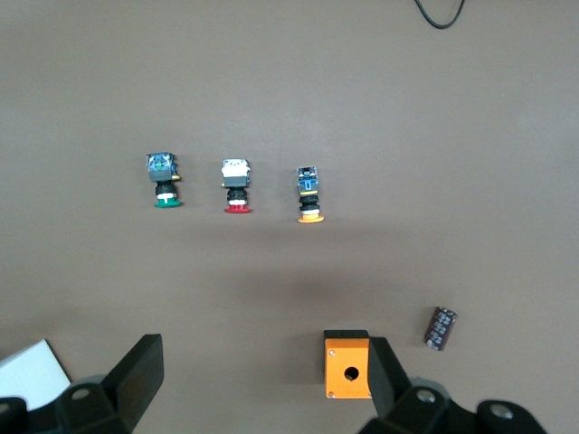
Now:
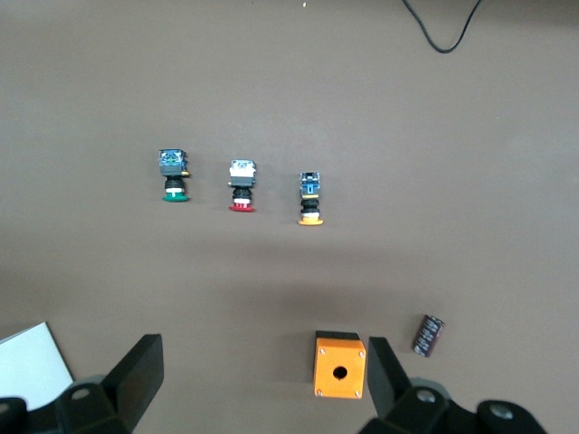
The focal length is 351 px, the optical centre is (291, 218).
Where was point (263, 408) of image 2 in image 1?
[275, 411]
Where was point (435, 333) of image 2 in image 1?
[448, 325]
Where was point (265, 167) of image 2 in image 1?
[259, 165]
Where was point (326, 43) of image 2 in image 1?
[314, 28]
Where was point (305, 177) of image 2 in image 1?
[302, 173]
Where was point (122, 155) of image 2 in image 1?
[109, 163]
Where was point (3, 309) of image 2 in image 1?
[1, 329]
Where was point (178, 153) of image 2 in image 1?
[167, 156]
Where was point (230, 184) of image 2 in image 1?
[223, 186]
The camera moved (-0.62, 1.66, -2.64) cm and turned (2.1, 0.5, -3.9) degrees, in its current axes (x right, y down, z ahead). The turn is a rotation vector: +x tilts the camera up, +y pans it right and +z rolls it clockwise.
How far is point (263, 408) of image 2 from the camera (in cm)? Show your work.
Same point in image 1: (275, 411)
Lens distortion: small
With the camera's turn undone = (275, 411) rotated by (-2.1, -0.5, 3.9) degrees = (258, 427)
Disparity in y = 427 − 408 = 19 px
Pixels from centre = 427 − 218 = 209 px
Depth = (focal length × move down − pixels from centre × move ahead) / disparity = (351 × 1.66 − 209 × (-2.64)) / 19 = (582.66 − (-551.76)) / 19 = 1134.42 / 19 = 59.7 cm
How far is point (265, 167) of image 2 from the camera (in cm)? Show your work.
Same point in image 1: (259, 165)
Lens distortion: small
With the camera's turn undone = (259, 165) rotated by (-2.1, -0.5, 3.9) degrees = (259, 176)
Disparity in y = 176 − 167 = 9 px, too small to triangulate
Depth ≈ 56.0 cm
